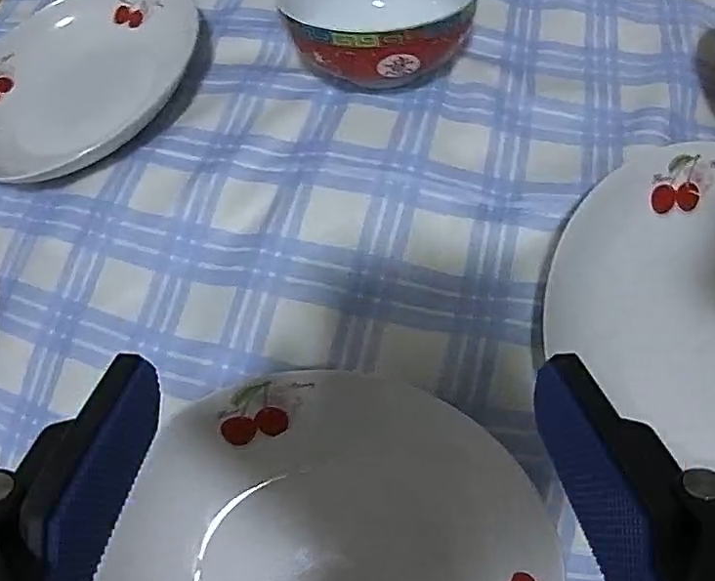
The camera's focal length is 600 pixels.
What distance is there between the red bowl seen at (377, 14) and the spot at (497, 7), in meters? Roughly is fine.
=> 0.08 m
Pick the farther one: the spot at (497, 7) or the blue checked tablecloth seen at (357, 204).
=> The spot at (497, 7)
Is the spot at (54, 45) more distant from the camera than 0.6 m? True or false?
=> False
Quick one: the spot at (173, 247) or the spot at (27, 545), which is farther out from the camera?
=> The spot at (173, 247)
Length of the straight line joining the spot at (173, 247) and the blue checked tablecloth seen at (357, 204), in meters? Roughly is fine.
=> 0.10 m
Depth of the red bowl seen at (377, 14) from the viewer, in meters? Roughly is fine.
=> 0.34 m
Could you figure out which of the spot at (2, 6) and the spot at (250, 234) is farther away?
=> The spot at (2, 6)
